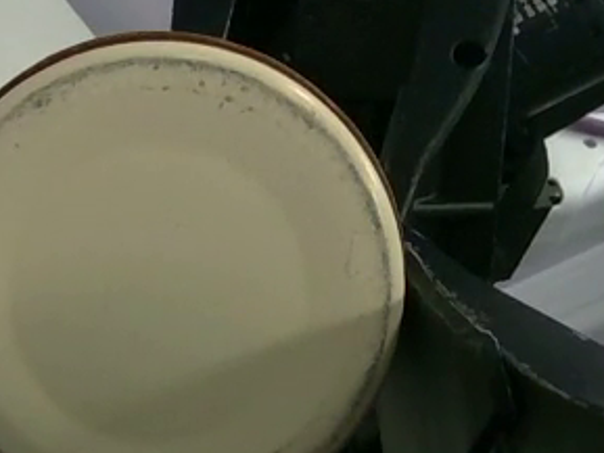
pixel (253, 339) depth	4.3 inches
lens-to-pixel (312, 1) distance	9.0 inches
distance camera to pixel (506, 401)	2.9 inches
pixel (210, 353) depth	4.2 inches
which nearer pixel (312, 257) vs pixel (465, 243)	pixel (312, 257)
camera depth of pixel (36, 362)	4.1 inches
estimated 3D distance, pixel (210, 353) to pixel (465, 243)	4.9 inches
pixel (36, 362) to pixel (312, 1) dist	6.0 inches
